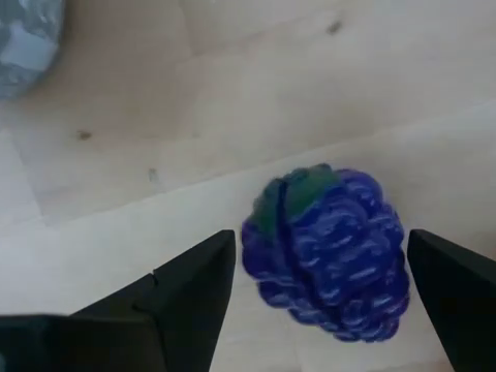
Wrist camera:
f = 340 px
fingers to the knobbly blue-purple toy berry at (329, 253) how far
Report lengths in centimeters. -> 1.9 centimeters
